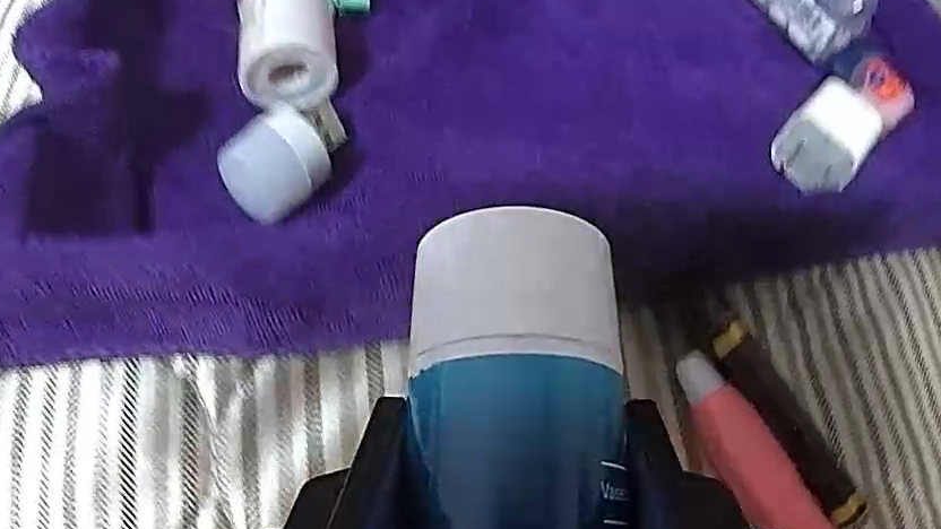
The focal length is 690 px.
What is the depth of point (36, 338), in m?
0.138
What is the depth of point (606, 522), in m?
0.094
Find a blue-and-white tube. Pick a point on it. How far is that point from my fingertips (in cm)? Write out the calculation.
Where the fingertips would meet: at (513, 421), depth ≈ 13.1 cm
Blue-and-white tube: at (515, 452), depth ≈ 9.4 cm
Forward = object depth - fingertip depth = 9.4 - 13.1 = -3.7 cm
Right of the fingertips ≈ 0.0 cm
Down from the fingertips ≈ -0.5 cm
Straight-line distance = √(forward² + right² + down²) = √((-3.7)² + 0.0² + (-0.5)²) = 3.7 cm
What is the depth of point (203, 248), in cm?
13.4
